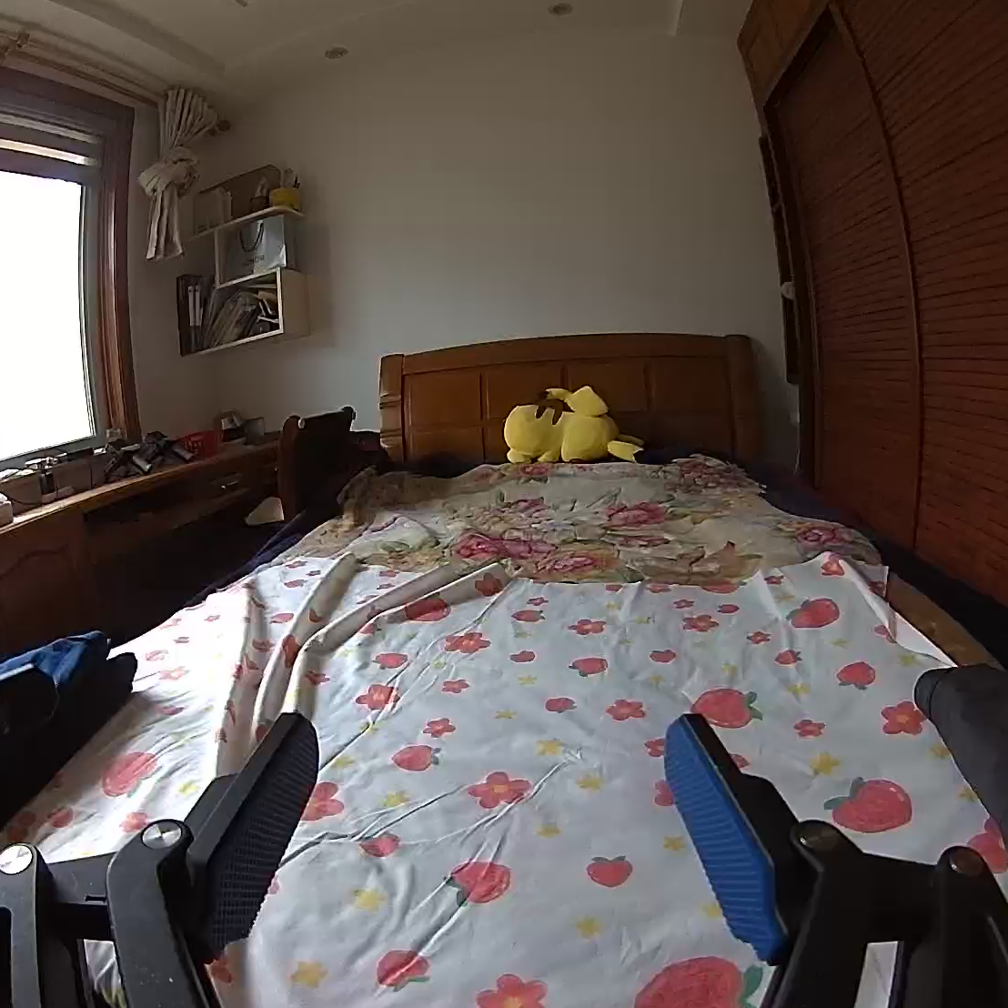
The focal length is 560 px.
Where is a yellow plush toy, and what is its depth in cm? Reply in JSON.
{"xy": [567, 427], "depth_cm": 185.9}
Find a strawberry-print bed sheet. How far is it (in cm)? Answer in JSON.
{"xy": [491, 948], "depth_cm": 30.0}
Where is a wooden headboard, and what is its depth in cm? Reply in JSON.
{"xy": [673, 389], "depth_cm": 204.9}
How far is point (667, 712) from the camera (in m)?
0.58
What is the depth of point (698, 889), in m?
0.32
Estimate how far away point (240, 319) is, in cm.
199.8
